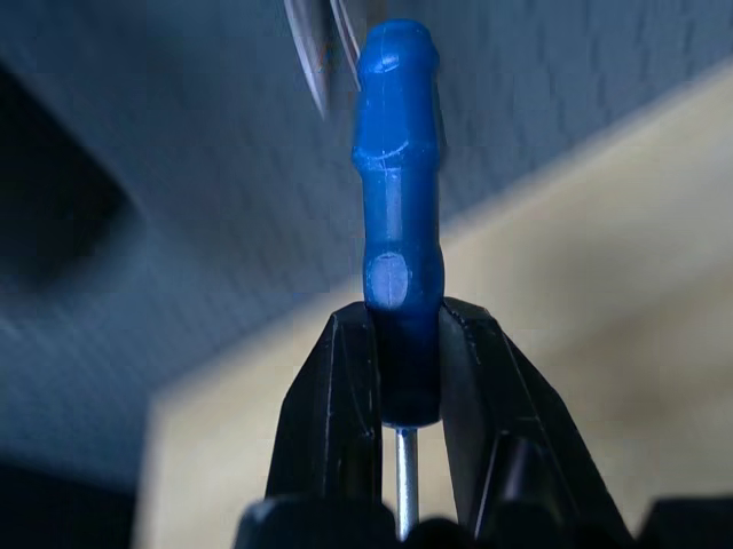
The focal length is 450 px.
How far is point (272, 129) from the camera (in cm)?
24.1
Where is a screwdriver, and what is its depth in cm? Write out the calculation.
Pixel: (395, 154)
Edges: (363, 279), (443, 278)
Span in the image = sqrt((443 - 363)**2 + (279 - 278)**2) = 80 px
Actual span ~ 1.8 cm
Distance = focal length * actual span / span in the image = 450 * 1.8 / 80 = 10.1 cm
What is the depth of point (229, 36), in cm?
20.3
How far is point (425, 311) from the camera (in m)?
0.096
